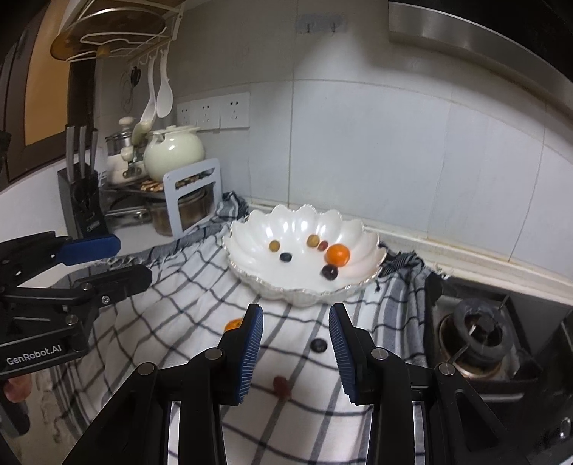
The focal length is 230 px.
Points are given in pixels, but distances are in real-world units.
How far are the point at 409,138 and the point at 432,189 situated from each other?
121 mm

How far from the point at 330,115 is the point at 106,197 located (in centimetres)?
73.7

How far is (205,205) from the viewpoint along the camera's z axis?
59.6cm

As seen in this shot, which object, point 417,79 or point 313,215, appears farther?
point 313,215

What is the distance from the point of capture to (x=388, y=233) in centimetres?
49.7

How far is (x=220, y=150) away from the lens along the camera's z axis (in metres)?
0.589

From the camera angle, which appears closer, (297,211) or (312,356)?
(312,356)

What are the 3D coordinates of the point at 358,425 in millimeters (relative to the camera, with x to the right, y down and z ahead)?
(77, 209, 179)

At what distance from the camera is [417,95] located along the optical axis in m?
0.354

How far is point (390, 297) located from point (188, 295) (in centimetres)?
34.0

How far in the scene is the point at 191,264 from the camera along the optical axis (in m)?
0.428

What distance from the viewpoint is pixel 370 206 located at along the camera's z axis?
501 millimetres

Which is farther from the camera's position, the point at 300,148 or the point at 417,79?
the point at 300,148

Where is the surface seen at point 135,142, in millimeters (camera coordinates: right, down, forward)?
(-398, -242, 489)

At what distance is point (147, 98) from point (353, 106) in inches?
21.93

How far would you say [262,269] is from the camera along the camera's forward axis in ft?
1.394

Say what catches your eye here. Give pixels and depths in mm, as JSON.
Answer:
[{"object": "dark grape", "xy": [318, 345], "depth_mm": 275}, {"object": "reddish grape", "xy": [281, 386], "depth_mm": 221}]

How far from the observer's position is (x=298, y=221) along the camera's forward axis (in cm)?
52.5
